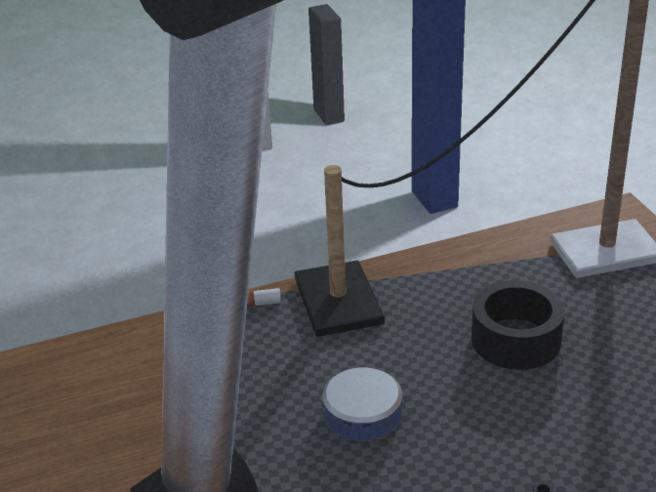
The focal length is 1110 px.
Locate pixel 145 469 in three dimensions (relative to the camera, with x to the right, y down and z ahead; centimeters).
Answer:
(-19.0, 23.3, 115.9)

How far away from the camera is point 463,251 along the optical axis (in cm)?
144.8

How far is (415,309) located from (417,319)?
0.02m

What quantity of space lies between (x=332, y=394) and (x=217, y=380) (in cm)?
41.9

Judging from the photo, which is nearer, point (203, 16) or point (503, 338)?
point (203, 16)

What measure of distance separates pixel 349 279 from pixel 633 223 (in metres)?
0.38

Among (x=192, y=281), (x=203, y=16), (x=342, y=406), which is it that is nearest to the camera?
(x=203, y=16)

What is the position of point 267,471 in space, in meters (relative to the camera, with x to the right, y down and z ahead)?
(-0.062, 0.233, 1.147)

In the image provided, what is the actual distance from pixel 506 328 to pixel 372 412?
191mm

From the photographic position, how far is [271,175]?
9.764 feet

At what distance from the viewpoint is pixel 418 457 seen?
115.6 cm

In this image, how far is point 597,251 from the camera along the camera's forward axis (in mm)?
1409

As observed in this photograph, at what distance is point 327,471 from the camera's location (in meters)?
1.14

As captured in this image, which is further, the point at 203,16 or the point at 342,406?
the point at 342,406

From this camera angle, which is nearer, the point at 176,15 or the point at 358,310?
the point at 176,15

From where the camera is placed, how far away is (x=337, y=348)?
1.30 m

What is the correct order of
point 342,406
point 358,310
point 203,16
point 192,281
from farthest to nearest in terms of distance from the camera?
point 358,310 > point 342,406 > point 192,281 > point 203,16

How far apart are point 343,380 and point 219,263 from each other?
0.53 metres

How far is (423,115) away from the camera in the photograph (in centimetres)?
267.8

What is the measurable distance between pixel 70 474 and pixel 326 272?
0.41m

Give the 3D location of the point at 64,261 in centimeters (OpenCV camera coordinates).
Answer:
(-63.8, 3.7, 269.5)

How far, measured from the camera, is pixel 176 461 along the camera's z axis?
33.58 inches

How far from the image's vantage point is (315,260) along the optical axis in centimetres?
265.8
